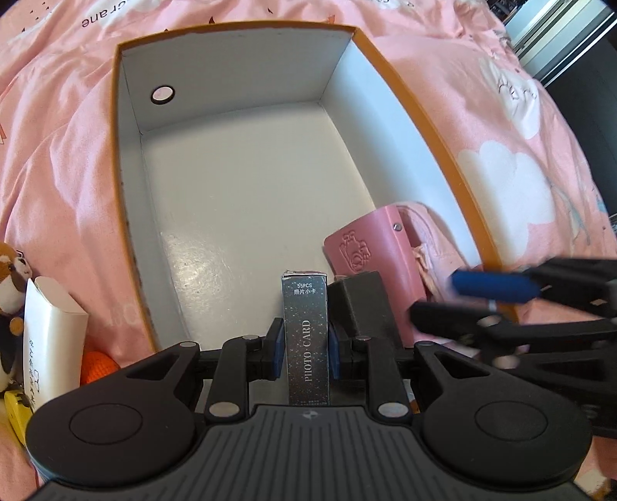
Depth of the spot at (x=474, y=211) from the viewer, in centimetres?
Its depth is about 18.1 centimetres.
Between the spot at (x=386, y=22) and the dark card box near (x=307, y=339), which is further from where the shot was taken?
The spot at (x=386, y=22) lies farther out.
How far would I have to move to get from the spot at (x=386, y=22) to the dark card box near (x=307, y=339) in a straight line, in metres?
Straight line: 0.593 metres.
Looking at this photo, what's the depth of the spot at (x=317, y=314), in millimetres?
Looks like 140 millimetres.
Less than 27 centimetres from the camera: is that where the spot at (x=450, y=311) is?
yes
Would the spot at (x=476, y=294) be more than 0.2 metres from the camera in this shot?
no
